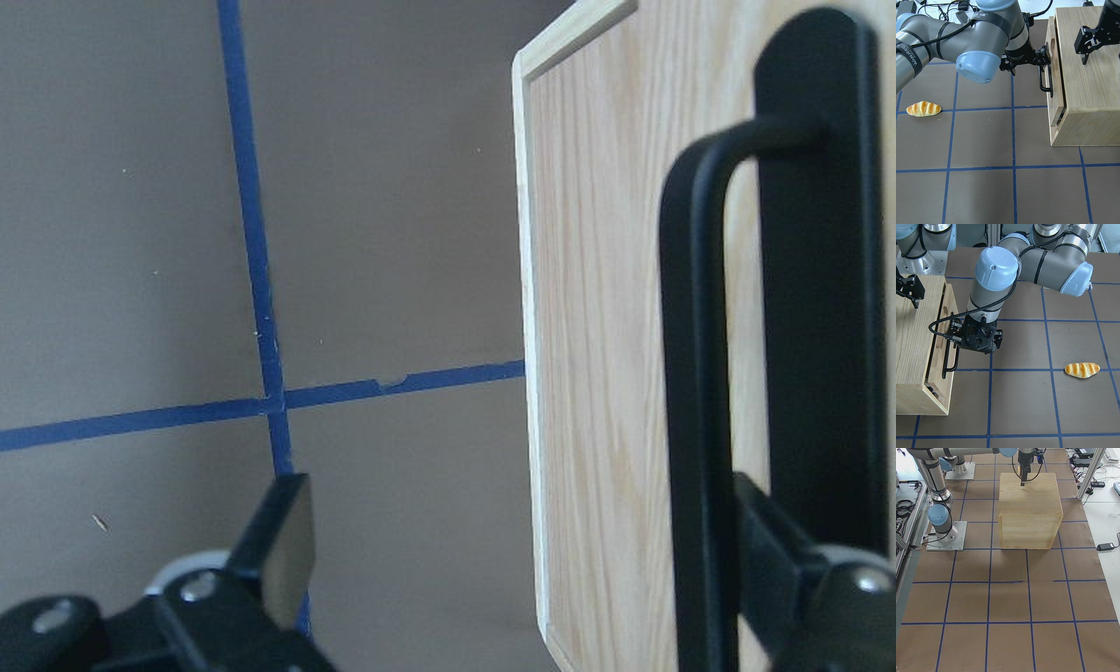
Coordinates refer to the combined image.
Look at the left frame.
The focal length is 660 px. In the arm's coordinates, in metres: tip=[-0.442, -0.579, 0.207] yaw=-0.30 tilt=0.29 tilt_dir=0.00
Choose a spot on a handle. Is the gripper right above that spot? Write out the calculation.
Handle: at (693, 419)
Going straight down, the gripper lands at: (386, 362)
Offset right in the picture ≈ 0.029 m
Offset up in the picture ≈ 0.025 m (measured parallel to the ground, though from here the point appears below the landing spot)
Picture right, in the arm's axes = (cos(yaw), sin(yaw)) = (cos(-0.30), sin(-0.30)) = (0.955, -0.296)
Picture up, in the arm's axes = (-sin(yaw), cos(yaw)) = (0.296, 0.955)
Move = offset right · picture right + offset up · picture up = 0.029 · (0.955, -0.296) + 0.025 · (0.296, 0.955) = (0.035, 0.015) m
New position = tip + move = (-0.442, -0.579) + (0.035, 0.015) = (-0.407, -0.564) m
Distance to move = √(0.035² + 0.015²) = 0.038 m
Lined up (within 0.02 m)? 0.038 ≥ 0.02, so no
